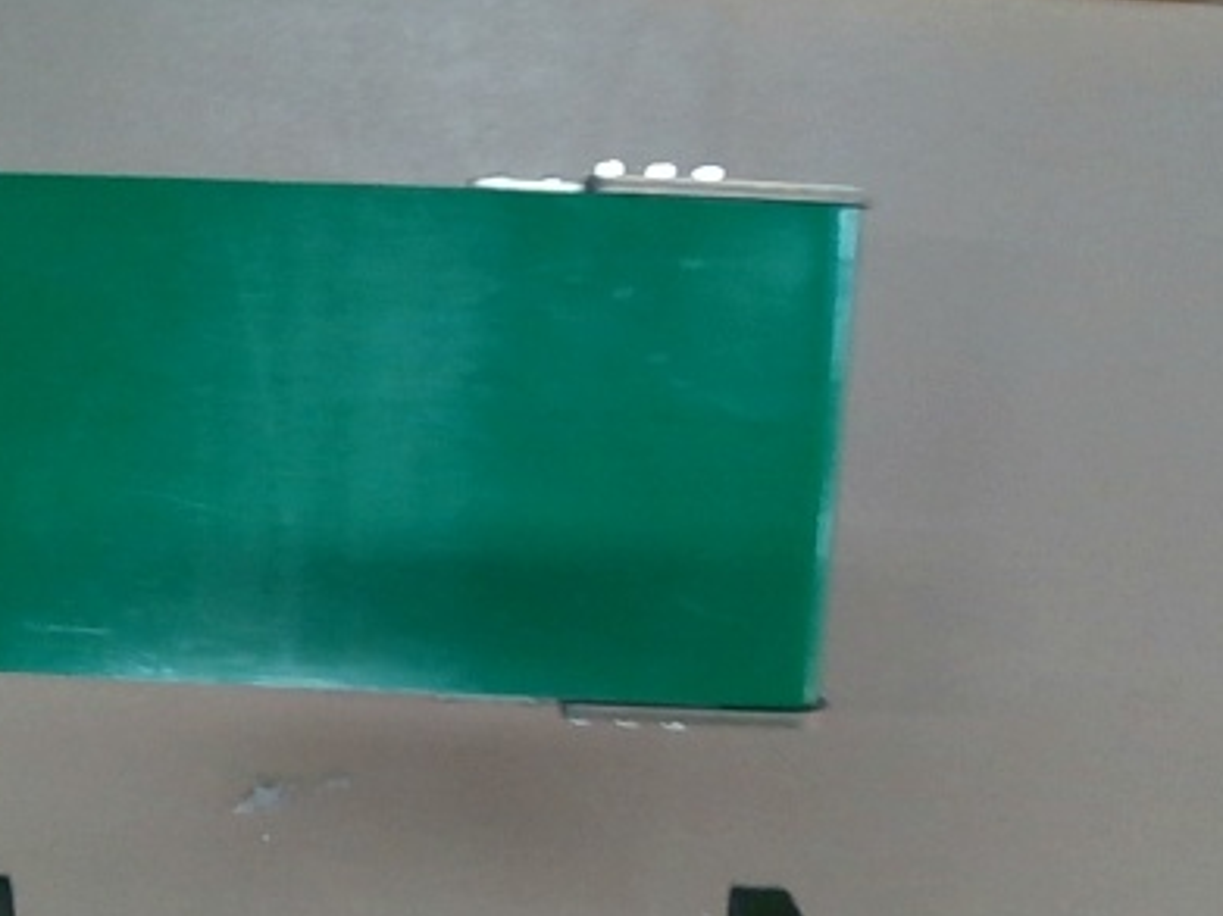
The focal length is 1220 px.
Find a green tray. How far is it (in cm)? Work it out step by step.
Position in the image: (464, 442)
Opposite edges: (141, 675), (155, 178)
Apparent size = √((155 - 141)² + (675 - 178)²) = 497 px
True size ≈ 14.6 cm
Depth = focal length × true size / apparent size = 1220 × 14.6 / 497 = 35.8 cm
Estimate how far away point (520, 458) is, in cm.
35.4
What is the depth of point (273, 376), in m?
0.351
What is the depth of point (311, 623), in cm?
36.1
